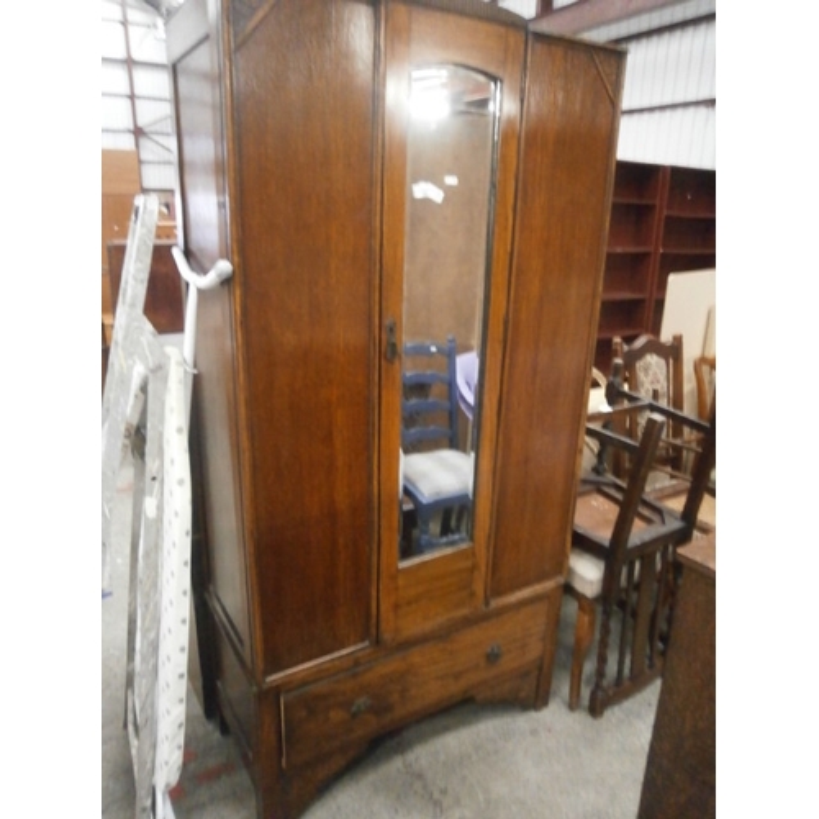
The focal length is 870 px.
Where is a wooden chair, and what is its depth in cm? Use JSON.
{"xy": [628, 564], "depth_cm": 234.6}
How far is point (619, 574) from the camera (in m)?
2.309
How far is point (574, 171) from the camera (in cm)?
191.8
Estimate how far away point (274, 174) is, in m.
1.592
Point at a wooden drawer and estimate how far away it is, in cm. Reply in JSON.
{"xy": [410, 685], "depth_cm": 210.4}
